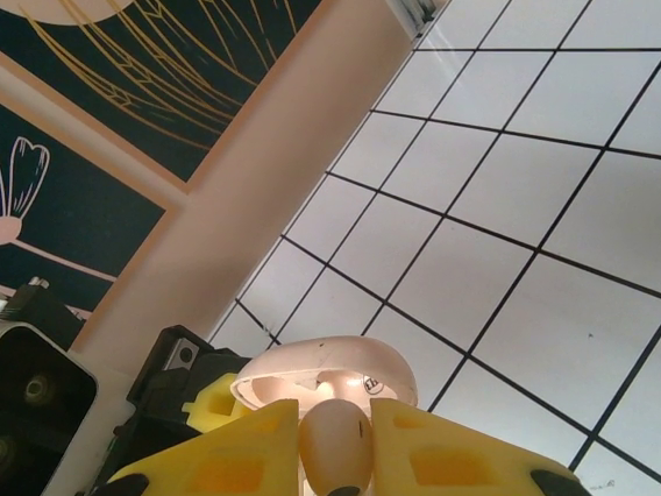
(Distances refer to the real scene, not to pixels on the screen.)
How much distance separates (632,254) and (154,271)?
519mm

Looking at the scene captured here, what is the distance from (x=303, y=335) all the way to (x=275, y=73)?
1.129 ft

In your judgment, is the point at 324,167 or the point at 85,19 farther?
the point at 324,167

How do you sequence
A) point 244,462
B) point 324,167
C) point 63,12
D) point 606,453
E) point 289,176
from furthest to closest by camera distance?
point 289,176 > point 324,167 > point 63,12 > point 606,453 > point 244,462

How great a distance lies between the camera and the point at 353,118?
68.1cm

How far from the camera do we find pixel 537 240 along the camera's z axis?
36.9 centimetres

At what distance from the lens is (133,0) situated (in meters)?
0.489

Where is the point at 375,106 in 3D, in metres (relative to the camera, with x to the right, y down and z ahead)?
(0.058, -0.184, 0.603)

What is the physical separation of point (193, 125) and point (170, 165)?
0.058 meters

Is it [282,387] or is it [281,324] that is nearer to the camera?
[282,387]

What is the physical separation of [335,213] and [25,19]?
0.368 m

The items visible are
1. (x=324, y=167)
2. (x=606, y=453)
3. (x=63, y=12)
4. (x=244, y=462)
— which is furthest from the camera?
(x=324, y=167)

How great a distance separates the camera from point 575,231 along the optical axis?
0.353 metres

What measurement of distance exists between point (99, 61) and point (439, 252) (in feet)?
1.340

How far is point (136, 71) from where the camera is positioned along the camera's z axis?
512mm

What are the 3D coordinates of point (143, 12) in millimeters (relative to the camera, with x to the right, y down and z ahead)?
(-203, -256, 498)

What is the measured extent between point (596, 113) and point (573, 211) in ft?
0.321

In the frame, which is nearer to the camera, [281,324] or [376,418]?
[376,418]

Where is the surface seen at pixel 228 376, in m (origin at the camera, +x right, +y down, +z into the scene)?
(-0.034, 0.043, 0.152)

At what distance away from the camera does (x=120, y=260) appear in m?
0.566

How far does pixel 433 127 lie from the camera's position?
513 mm

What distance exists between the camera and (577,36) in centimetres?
44.8

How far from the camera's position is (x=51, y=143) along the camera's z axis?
489 mm
